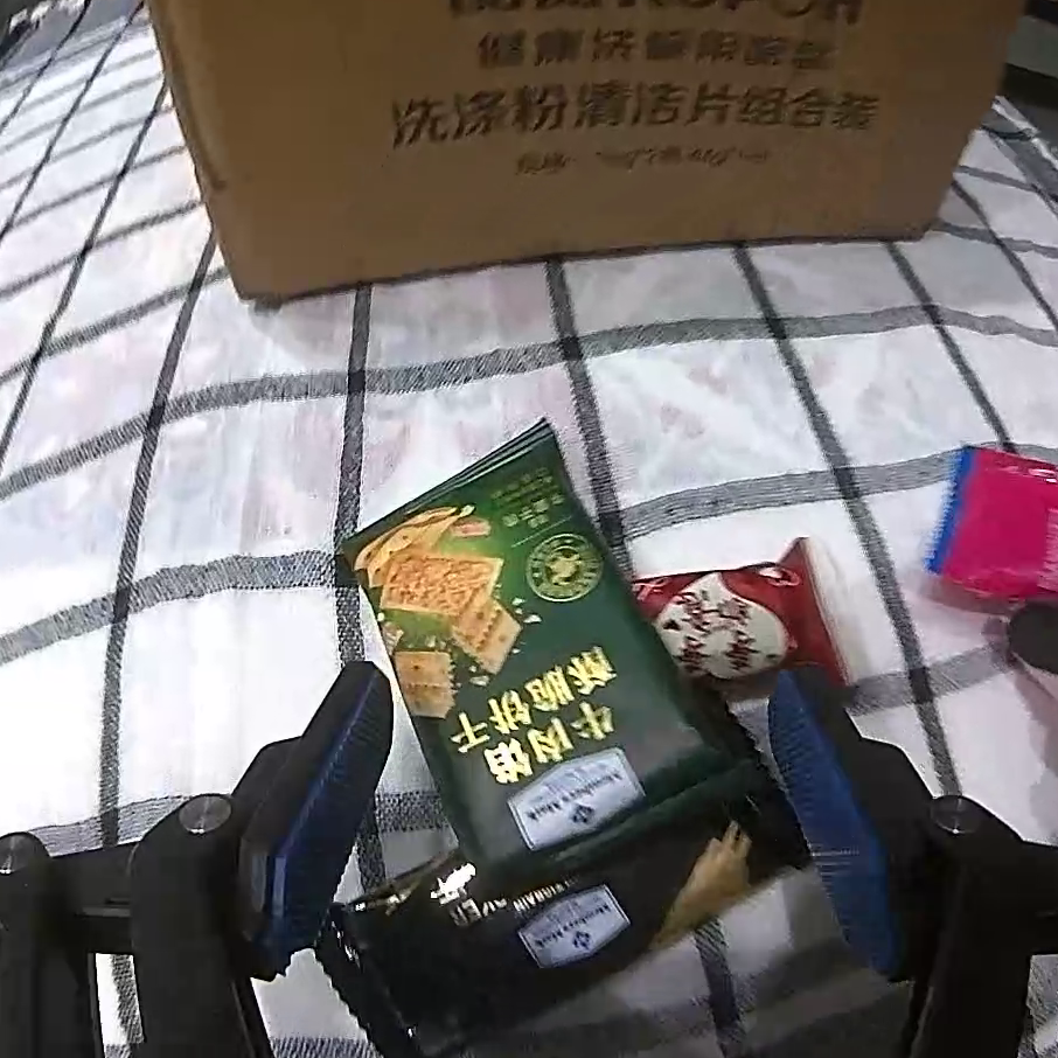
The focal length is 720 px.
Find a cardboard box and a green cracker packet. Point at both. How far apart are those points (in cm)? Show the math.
Cardboard box: pixel (474, 0), depth: about 12.9 cm
Green cracker packet: pixel (559, 722), depth: about 11.5 cm
Difference in the image plane: about 14.6 cm
Depth difference = 12.9 - 11.5 = 1.4 cm
Straight-line distance = sqrt(difference in the image plane^2 + depth difference^2) = sqrt(14.6^2 + 1.4^2) = 14.7 cm
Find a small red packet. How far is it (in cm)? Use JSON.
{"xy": [735, 623], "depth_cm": 13.3}
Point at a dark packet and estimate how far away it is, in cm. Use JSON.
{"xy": [436, 960], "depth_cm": 10.6}
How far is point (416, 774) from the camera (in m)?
0.133
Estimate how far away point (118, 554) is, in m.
0.152
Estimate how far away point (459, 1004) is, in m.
0.103
